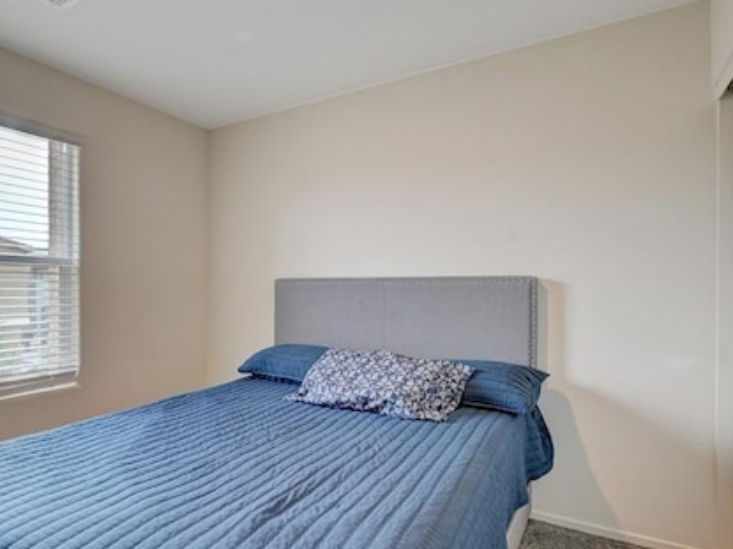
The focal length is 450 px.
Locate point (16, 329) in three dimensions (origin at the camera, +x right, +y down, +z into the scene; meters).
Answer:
(-1.82, 0.28, 2.14)

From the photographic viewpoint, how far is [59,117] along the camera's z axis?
92.7 inches

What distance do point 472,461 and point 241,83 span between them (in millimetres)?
2392

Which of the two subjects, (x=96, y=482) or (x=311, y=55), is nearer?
(x=96, y=482)

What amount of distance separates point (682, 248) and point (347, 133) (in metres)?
1.82

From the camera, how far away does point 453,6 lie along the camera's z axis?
6.87ft

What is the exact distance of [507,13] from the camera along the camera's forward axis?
2174 millimetres

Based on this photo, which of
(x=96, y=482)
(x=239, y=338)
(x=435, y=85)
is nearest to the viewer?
(x=96, y=482)

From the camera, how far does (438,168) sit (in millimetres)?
2620

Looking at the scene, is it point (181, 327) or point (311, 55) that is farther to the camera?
point (181, 327)

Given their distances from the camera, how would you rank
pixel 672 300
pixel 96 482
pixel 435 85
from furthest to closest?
pixel 435 85 → pixel 672 300 → pixel 96 482

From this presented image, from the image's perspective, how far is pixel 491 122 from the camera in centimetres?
251

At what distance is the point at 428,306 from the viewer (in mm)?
2533

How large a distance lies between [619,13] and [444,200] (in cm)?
109

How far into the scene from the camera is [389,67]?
2609mm

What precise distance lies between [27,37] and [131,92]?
66 centimetres

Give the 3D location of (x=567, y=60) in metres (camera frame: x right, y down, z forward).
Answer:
(0.94, -1.02, 2.38)

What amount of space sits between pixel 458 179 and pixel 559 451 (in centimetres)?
147

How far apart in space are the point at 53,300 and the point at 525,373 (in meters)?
2.48

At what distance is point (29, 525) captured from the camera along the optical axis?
0.92 metres

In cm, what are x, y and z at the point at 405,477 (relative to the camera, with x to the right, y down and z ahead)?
(10, 58, 130)

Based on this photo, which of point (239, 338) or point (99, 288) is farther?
point (239, 338)

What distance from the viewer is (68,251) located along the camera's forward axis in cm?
240
